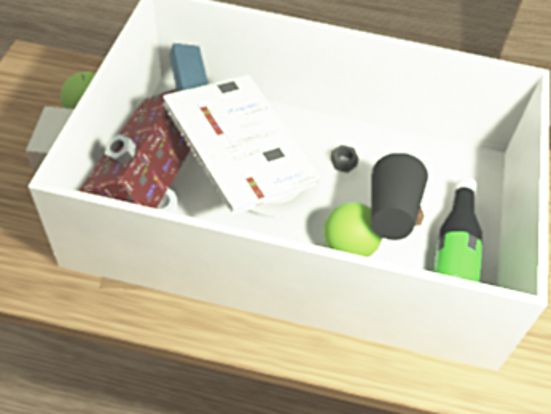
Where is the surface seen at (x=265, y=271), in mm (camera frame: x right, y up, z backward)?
(-12, -78, -823)

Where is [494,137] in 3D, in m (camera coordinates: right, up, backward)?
(0.350, 0.111, -1.091)

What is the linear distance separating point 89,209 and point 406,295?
38.3cm

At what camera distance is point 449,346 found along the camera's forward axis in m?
0.855

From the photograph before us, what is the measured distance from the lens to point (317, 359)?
0.871m

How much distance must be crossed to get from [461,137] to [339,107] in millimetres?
202

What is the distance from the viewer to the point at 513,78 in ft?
3.270

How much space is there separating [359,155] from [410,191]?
218mm

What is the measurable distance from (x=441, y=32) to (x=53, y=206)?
72.97 inches

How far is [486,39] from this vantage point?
235.9 centimetres

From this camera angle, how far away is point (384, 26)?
2.370 meters

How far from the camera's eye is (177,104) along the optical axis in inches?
37.25

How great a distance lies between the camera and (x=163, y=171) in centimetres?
94.4

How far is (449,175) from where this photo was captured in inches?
42.18

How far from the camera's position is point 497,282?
0.952 m

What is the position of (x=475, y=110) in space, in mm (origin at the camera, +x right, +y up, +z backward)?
(309, 149, -1059)
